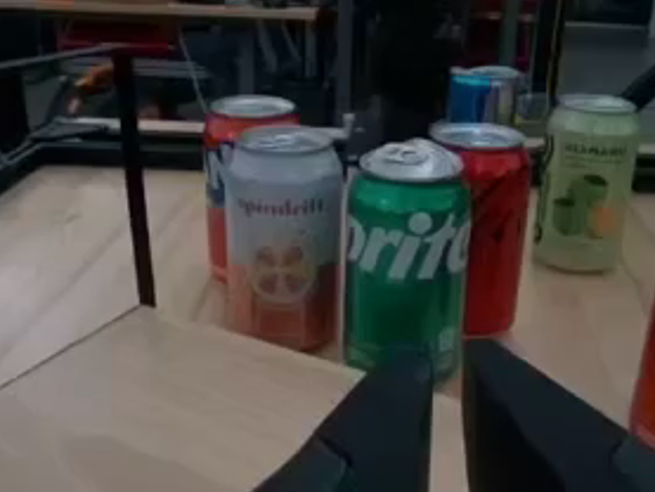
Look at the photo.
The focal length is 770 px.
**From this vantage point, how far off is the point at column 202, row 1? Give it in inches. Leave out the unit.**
118.4

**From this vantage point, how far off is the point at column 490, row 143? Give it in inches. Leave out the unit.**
16.9

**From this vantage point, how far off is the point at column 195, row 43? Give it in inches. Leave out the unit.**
142.3

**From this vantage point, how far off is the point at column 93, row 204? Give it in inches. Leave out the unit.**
27.5

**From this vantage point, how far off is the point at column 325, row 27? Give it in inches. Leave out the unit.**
130.7

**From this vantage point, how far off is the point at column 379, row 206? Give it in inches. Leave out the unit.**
14.8

